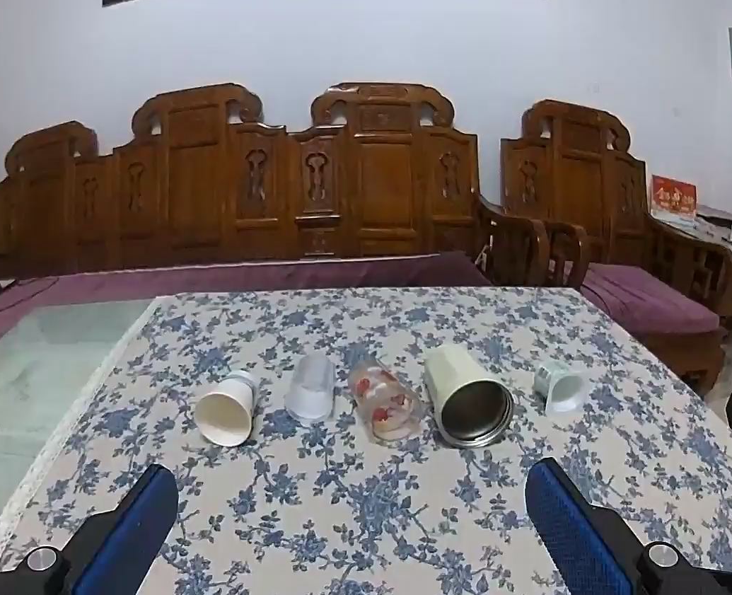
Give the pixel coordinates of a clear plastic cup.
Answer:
(311, 397)

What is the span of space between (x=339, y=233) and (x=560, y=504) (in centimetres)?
151.5

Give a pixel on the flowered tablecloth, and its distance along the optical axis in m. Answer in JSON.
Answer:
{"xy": [353, 542], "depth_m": 0.353}

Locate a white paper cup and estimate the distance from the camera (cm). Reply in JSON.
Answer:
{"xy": [227, 411], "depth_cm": 46.6}

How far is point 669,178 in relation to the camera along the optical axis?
1.58 metres

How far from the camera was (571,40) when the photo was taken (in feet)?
4.75

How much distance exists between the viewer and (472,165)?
1.57 m

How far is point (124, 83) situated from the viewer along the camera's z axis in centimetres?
141.1

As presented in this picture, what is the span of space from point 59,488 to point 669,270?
6.334 feet

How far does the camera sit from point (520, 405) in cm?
55.9

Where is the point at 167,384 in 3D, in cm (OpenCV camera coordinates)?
(-29.4, 12.4, 58.5)

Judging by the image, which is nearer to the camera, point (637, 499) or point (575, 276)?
point (637, 499)

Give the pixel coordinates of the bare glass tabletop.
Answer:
(22, 372)

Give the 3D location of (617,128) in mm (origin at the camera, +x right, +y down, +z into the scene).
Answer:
(1075, -752, 1546)

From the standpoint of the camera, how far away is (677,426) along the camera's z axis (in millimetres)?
492

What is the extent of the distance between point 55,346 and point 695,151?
8.265 ft

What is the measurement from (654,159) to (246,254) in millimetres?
1813

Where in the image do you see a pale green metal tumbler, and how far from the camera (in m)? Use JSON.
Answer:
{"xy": [467, 397], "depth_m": 0.496}

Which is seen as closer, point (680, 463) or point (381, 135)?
point (680, 463)

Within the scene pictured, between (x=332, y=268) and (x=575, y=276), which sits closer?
(x=575, y=276)

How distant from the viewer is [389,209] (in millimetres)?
1571

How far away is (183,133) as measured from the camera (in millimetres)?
1474

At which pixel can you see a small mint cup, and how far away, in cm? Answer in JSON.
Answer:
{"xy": [560, 394], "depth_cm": 53.3}
